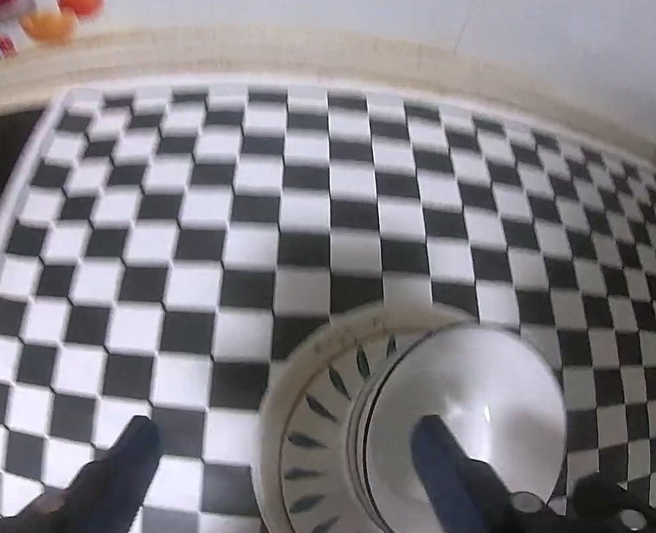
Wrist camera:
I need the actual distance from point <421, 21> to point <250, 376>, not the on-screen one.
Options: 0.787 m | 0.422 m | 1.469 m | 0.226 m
0.422 m
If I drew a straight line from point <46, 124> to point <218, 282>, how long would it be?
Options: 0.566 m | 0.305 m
0.305 m
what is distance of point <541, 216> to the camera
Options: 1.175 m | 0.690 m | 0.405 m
0.405 m
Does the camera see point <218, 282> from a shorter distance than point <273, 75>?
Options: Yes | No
Yes
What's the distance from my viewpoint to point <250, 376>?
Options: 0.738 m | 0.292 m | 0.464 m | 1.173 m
0.292 m
